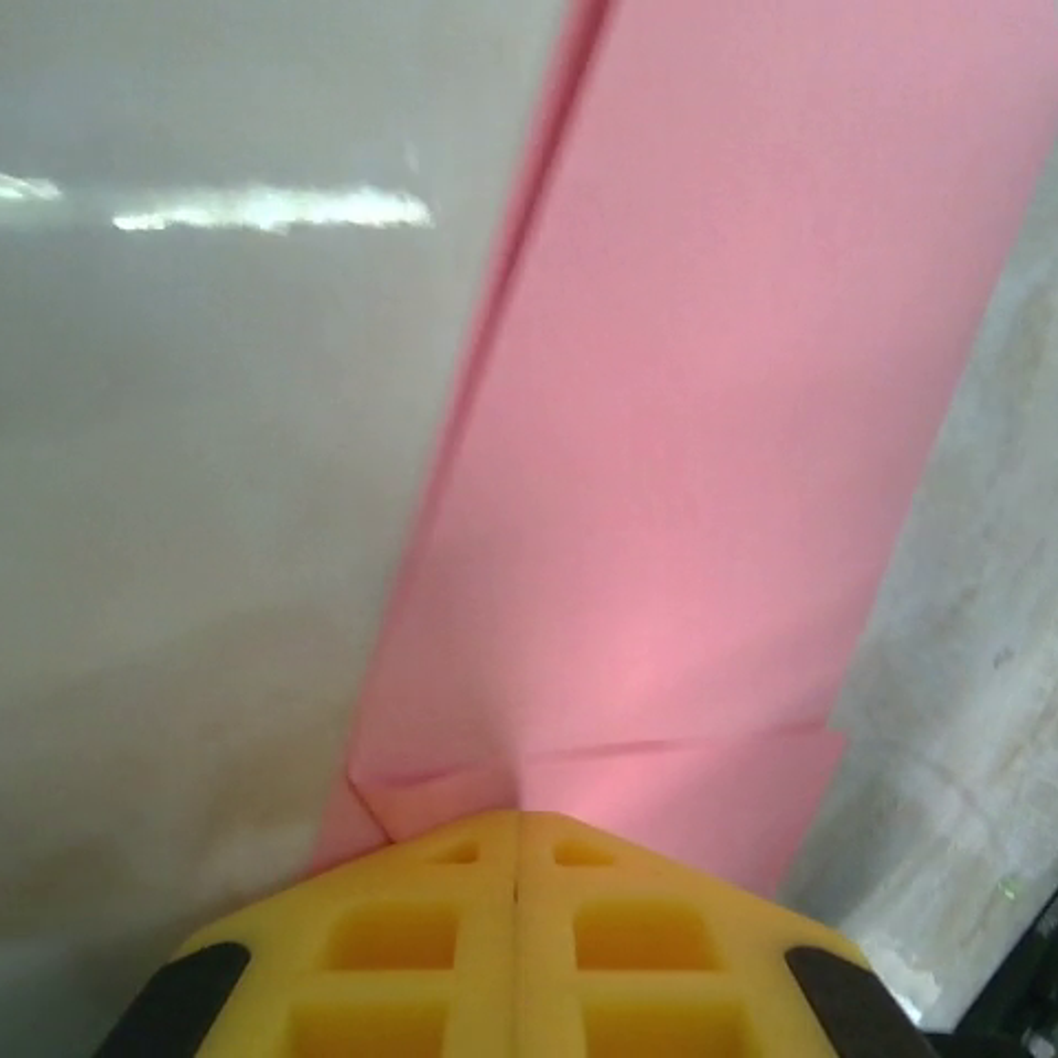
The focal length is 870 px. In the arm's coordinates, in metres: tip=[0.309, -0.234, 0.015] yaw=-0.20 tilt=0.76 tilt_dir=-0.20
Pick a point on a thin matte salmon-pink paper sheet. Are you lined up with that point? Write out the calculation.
Thin matte salmon-pink paper sheet: at (761, 225)
Spot straight below the gripper: (503, 841)
Error right in the picture: about 0.036 m
Error up in the picture: about 0.061 m
Picture right, in the arm's axes = (cos(yaw), sin(yaw)) = (cos(-0.20), sin(-0.20)) = (0.980, -0.199)
Picture up, in the arm's axes = (-sin(yaw), cos(yaw)) = (0.199, 0.980)
Move = error right * picture right + error up * picture up = 0.036 * (0.980, -0.199) + 0.061 * (0.199, 0.980) = (0.047, 0.053) m
Target = tip + move = (0.309, -0.234) + (0.047, 0.053) = (0.356, -0.181) m
Length of the move = sqrt(0.047^2 + 0.053^2) = 0.071 m
Lined up (within 0.02 m)? 0.071 >= 0.02, so no
